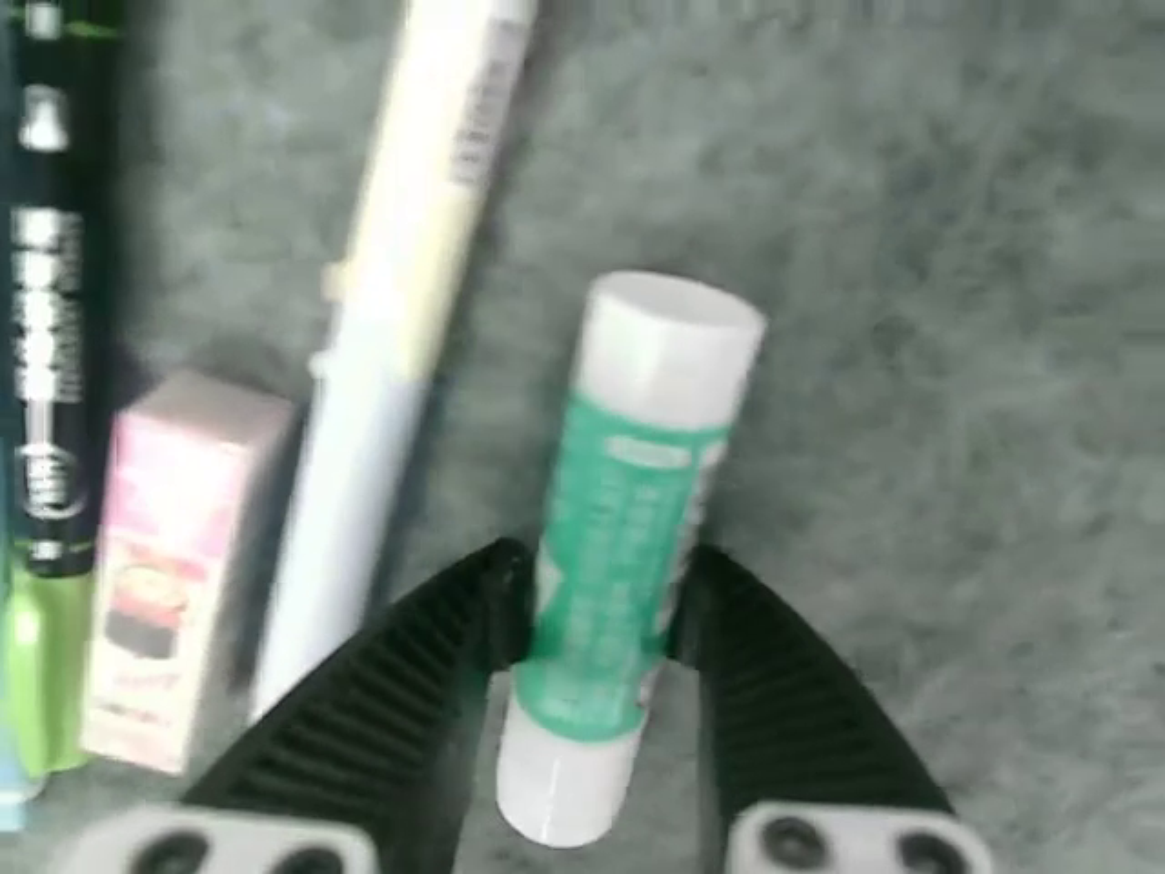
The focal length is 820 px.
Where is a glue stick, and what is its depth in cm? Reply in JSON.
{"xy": [638, 474], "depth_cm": 9.6}
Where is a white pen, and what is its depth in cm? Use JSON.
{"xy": [428, 235], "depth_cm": 9.0}
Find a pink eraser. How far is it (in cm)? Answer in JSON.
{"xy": [172, 547], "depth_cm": 10.6}
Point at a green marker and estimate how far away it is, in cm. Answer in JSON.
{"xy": [55, 326], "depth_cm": 10.1}
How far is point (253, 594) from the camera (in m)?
0.124
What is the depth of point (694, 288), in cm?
9.6
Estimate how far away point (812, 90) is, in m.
0.091
